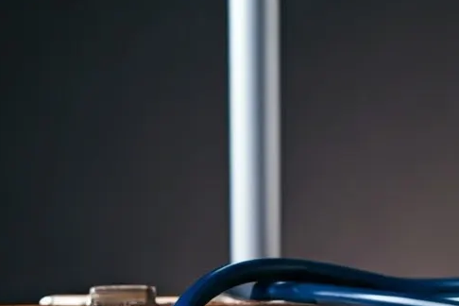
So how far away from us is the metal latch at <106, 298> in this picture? 76.0 centimetres
